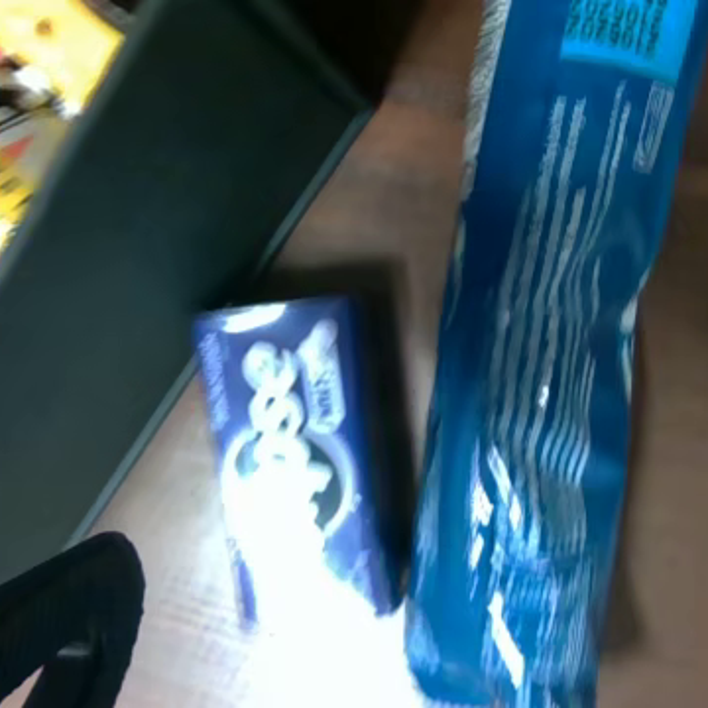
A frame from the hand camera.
A guess about which side of the purple snack bar the blue packet at (589,65) is on turned out correct. Which side was guessed, right or left?
Answer:
right
For a viewer looking at a mirror reflection of this photo, which item sits on the right-hand side, the blue packet at (589,65) or the purple snack bar?
Answer:
the purple snack bar
